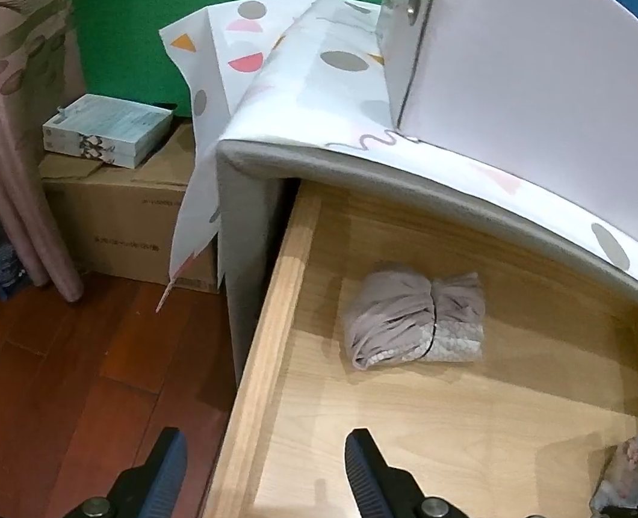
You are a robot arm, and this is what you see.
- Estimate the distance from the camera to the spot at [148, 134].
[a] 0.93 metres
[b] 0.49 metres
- [b] 0.49 metres
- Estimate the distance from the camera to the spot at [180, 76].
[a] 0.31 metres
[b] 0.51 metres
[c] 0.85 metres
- [b] 0.51 metres
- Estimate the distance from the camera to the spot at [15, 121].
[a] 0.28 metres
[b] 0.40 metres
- [a] 0.28 metres
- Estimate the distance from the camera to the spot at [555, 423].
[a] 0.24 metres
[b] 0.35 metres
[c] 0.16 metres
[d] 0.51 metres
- [a] 0.24 metres
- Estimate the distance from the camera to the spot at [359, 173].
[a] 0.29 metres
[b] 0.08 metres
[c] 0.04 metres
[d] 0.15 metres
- [d] 0.15 metres
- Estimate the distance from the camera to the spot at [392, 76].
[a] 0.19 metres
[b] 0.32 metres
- [a] 0.19 metres
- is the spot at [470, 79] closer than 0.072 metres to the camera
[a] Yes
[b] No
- [b] No
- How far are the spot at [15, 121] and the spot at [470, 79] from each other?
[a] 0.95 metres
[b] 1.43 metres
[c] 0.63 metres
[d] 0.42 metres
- [d] 0.42 metres
